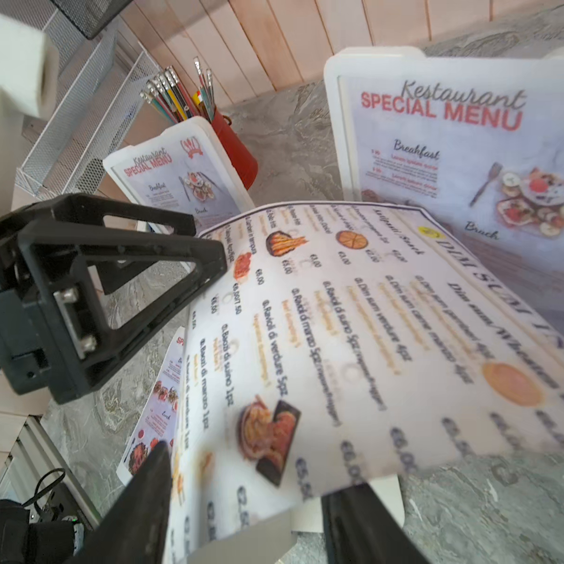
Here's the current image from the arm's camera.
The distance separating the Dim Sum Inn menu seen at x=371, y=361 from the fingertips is 0.048 m.
